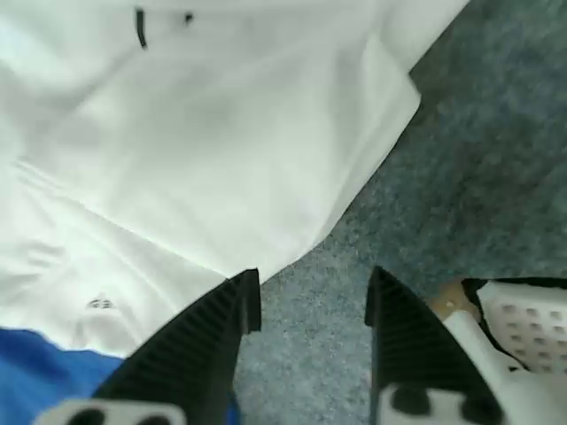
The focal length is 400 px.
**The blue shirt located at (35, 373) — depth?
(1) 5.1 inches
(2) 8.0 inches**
2

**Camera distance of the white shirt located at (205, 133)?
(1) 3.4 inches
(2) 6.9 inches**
2

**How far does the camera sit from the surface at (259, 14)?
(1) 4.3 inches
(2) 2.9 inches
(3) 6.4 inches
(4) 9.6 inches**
3

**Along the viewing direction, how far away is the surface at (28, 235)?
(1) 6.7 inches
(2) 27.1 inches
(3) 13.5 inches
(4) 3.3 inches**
1

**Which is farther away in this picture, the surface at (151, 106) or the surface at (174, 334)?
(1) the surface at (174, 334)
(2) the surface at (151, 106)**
2

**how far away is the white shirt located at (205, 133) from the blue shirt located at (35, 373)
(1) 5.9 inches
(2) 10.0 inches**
1

